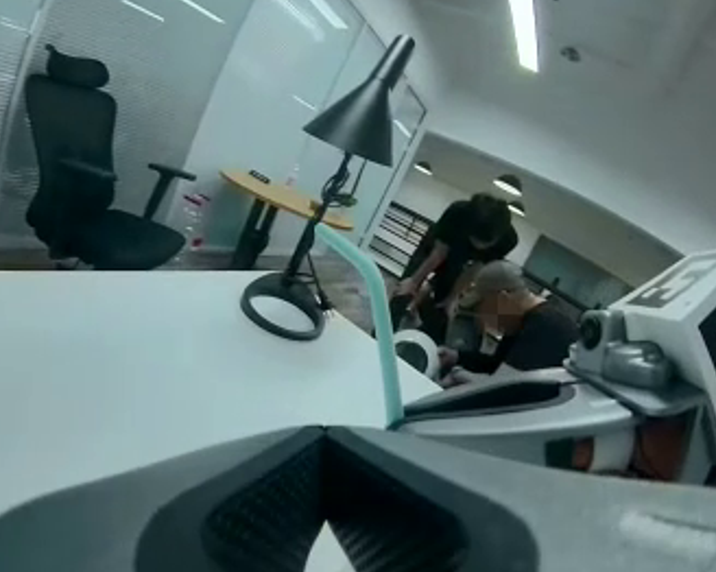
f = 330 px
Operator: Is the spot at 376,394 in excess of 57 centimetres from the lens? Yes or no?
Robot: no
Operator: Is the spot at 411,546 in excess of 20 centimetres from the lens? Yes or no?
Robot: no
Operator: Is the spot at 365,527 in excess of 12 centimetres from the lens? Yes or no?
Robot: no
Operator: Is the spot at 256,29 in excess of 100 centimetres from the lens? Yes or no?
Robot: yes
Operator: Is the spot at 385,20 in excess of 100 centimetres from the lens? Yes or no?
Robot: yes
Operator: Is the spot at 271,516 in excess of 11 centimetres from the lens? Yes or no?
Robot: no
